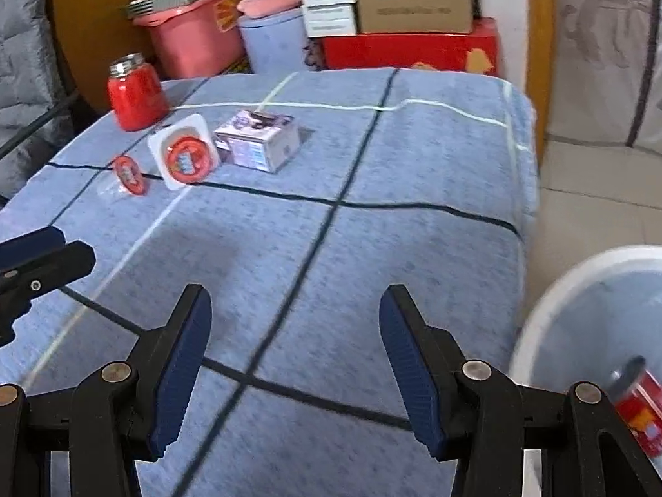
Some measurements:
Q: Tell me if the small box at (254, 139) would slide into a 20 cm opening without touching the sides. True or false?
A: true
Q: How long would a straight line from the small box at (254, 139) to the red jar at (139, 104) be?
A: 25.8 cm
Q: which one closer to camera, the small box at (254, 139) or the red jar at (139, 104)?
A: the small box
